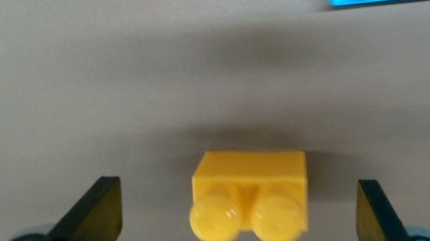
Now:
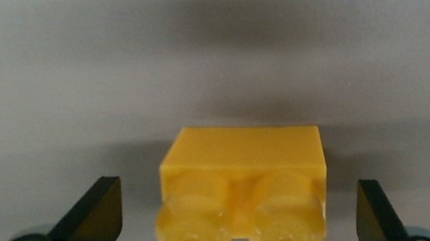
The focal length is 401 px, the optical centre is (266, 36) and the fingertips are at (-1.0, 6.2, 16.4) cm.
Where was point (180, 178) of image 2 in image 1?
[206, 186]
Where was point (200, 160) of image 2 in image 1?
[219, 173]
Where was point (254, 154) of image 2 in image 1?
[257, 170]
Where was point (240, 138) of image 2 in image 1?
[247, 160]
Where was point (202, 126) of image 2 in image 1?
[220, 150]
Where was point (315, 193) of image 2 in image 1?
[298, 197]
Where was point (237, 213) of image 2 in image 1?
[244, 210]
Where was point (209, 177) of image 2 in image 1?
[225, 185]
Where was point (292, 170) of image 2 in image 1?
[283, 181]
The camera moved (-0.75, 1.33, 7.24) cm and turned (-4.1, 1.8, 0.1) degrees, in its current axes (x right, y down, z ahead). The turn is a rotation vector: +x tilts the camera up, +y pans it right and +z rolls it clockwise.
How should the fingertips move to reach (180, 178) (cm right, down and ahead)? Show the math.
Same point in image 1: (206, 186)
Lens distortion: small
Without the rotation = (206, 186) rotated by (4.1, -1.8, -0.1) degrees = (195, 155)
Shift in y = 155 - 178 = -23 px
Pixels from centre = 155 - 36 = 119 px
Depth = (focal length × move down - pixels from centre × move ahead) / shift = (401 × 1.33 - 119 × 7.24) / (-23) = (533.33 - 861.56) / (-23) = -328.23 / (-23) = 14.3 cm
Right of the camera = (x - centre x) × depth / focal length = (180 - 266) × 14.3 / 401 = -3.1 cm
Down from the camera = (y - centre y) × depth / focal length = (178 - 36) × 14.3 / 401 = 5.1 cm
Offset = (right, down, depth) - fingertips = (-3.1, 5.1, 14.3) - (-1.0, 6.2, 16.4) = (-2.1, -1.1, -2.1) cm
Between the fingers? maybe
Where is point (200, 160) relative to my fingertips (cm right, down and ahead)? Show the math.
Same point in image 1: (219, 173)
Lens distortion: small, but the parallax is too slight for a reliable depth
Depth by eye ≈ 16.0 cm
Right of the camera = (x - centre x) × depth / focal length = (200 - 266) × 16.0 / 401 = -2.6 cm
Down from the camera = (y - centre y) × depth / focal length = (160 - 36) × 16.0 / 401 = 4.9 cm
Offset = (right, down, depth) - fingertips = (-2.6, 4.9, 16.0) - (-1.0, 6.2, 16.4) = (-1.6, -1.3, -0.4) cm
Between the fingers? maybe
